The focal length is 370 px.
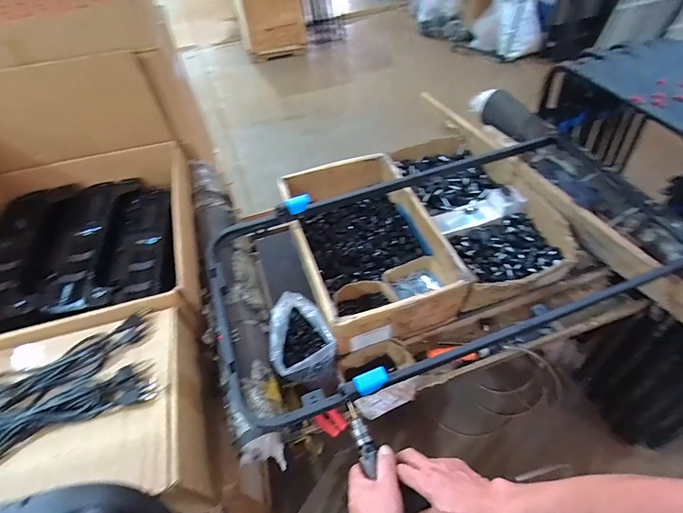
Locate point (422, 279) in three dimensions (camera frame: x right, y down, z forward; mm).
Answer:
(228, 64, 1051)

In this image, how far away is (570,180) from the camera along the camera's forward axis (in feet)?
3.413

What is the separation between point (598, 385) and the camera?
1516mm

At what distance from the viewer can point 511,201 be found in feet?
3.663

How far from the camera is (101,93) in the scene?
3.199 feet

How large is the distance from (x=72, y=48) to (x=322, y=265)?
806mm

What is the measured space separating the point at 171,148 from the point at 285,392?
75.9 cm

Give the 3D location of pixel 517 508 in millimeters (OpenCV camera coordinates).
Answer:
(225, 322, 476)

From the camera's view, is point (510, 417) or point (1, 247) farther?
point (510, 417)

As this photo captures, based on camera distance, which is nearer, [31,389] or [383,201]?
[31,389]

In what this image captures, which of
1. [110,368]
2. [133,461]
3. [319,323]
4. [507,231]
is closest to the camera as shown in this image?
[133,461]

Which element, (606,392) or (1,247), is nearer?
(1,247)

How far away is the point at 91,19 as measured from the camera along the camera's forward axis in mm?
864

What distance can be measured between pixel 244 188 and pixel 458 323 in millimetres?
1682

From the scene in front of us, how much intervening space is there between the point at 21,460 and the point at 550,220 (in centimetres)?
127.2

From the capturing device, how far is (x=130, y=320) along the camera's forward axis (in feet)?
2.484

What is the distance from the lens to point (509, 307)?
997mm

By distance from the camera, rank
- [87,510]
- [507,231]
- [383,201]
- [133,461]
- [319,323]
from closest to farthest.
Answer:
1. [87,510]
2. [133,461]
3. [319,323]
4. [507,231]
5. [383,201]

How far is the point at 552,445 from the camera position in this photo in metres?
1.375

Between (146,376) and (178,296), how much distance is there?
16.1cm

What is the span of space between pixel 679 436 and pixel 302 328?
153.8cm

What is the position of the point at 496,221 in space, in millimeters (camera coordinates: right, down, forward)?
(457, -103, 1099)

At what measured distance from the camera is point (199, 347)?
2.680 feet
